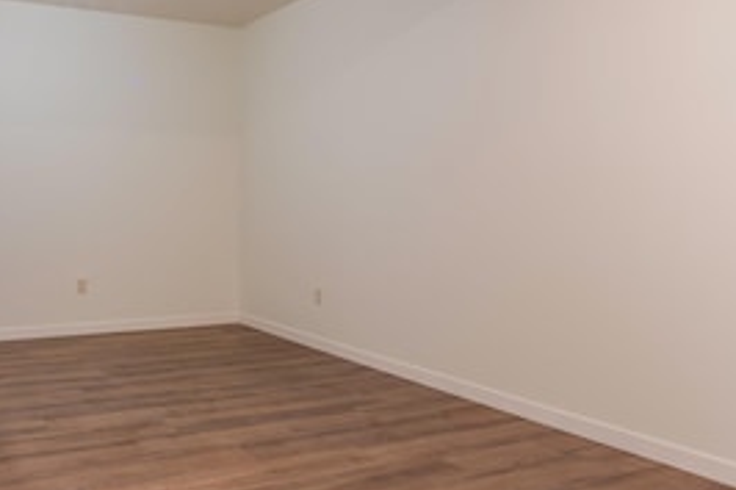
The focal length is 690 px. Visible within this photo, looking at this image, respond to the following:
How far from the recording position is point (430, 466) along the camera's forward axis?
3.10 metres

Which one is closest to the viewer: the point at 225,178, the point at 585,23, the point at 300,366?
the point at 585,23

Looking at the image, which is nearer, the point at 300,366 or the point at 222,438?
the point at 222,438

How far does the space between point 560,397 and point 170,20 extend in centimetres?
427

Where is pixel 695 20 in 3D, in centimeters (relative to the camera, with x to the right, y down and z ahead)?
(128, -93, 322)

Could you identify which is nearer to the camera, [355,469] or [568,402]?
[355,469]

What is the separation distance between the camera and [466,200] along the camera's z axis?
13.8ft

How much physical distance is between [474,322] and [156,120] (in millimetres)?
3239

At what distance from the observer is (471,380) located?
165 inches

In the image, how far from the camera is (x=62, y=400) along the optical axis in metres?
3.60

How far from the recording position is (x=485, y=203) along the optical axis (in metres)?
4.09

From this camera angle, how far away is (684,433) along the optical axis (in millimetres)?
3328

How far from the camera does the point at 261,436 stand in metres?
3.28

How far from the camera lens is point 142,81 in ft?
18.5

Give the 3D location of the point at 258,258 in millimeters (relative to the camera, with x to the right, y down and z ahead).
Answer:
(-1015, 116, 6014)

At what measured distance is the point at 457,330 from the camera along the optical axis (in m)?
4.28

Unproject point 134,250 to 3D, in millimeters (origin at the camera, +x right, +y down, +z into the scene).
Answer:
(-2051, 47, 5677)

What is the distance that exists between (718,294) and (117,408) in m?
2.81

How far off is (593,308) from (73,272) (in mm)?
3863

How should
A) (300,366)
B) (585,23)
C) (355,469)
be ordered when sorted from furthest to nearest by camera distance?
1. (300,366)
2. (585,23)
3. (355,469)

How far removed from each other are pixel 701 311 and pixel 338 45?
2.97 m

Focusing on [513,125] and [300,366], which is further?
[300,366]

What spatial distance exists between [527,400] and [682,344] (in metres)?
0.86
